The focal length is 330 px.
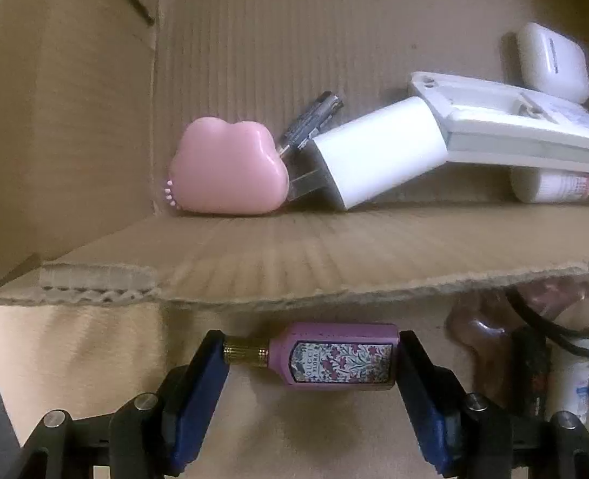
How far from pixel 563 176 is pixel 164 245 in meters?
0.168

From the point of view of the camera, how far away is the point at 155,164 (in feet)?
0.441

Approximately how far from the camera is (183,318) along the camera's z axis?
13.3cm

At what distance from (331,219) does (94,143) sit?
79 mm

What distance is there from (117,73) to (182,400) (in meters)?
0.110

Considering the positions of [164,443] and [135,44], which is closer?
[164,443]

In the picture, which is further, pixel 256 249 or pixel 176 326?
pixel 176 326

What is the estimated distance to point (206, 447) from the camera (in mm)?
125

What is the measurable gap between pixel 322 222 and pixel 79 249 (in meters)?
0.068

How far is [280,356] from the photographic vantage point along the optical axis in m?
0.106

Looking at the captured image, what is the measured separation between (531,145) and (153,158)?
158mm

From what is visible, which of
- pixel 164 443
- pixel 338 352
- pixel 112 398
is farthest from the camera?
pixel 112 398

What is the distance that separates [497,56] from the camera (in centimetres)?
13.4

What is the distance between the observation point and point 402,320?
134 mm

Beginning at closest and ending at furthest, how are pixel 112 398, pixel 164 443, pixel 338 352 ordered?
pixel 164 443
pixel 338 352
pixel 112 398

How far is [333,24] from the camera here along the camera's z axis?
0.130 meters

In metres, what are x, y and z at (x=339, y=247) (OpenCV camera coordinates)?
(0.009, 0.002, 0.067)

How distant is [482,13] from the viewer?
0.130m

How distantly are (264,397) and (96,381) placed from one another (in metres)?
0.083

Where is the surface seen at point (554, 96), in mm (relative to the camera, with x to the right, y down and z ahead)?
(135, -77, 123)

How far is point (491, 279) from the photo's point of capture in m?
0.046

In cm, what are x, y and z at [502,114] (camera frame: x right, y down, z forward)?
(8.0, -4.9, 10.4)

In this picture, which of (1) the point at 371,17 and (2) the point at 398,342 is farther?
(1) the point at 371,17
